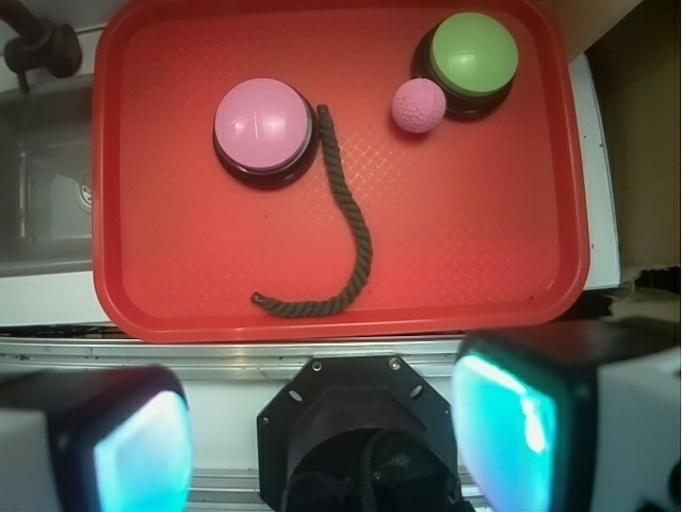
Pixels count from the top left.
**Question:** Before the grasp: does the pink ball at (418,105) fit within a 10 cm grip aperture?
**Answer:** yes

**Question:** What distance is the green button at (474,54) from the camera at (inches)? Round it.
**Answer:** Around 11 in.

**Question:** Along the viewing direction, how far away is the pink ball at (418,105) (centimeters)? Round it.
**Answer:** It's 27 cm away.

